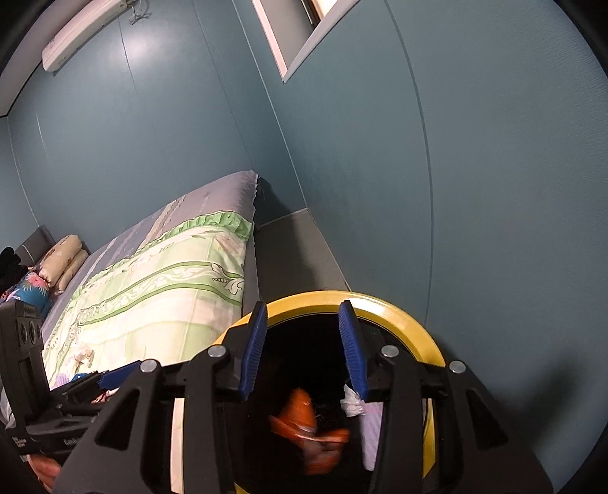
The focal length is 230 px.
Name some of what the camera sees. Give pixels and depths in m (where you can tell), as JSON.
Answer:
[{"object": "foam sleeve", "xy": [371, 437]}, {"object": "dark bin", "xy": [403, 323], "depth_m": 0.213}]

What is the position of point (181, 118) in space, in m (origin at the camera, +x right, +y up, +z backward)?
(-0.834, 0.874, -1.258)

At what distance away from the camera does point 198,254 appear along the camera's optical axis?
54.1cm

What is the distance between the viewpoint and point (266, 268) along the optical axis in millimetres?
1338

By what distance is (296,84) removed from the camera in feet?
1.699

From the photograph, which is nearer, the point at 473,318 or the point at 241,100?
the point at 473,318

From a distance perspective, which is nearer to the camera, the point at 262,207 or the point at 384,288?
the point at 384,288

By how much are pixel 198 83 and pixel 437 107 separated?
1.635 m

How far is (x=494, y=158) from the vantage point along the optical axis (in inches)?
3.99

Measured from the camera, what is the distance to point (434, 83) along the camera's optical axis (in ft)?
0.389

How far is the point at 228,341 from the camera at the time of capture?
0.283 feet

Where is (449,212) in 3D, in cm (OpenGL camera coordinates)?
(12.8, 3.1, -17.6)

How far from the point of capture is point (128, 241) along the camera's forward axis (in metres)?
1.192

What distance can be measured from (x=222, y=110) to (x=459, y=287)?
1.615m

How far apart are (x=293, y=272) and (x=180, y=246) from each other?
2.346ft

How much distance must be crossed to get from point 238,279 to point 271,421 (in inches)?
13.35

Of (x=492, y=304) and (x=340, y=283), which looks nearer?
(x=492, y=304)

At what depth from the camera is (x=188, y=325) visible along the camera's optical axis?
35.2 centimetres
